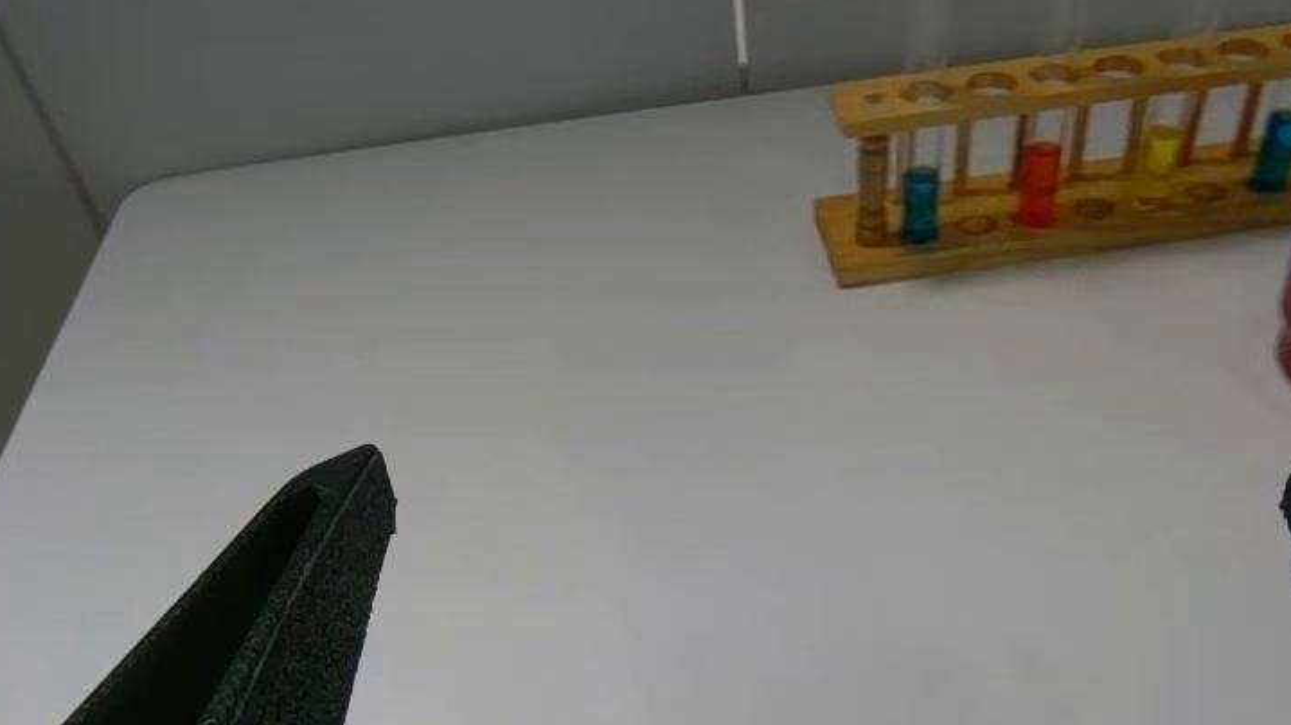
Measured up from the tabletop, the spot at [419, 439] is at 0.000 meters.
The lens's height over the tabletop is 0.325 meters.
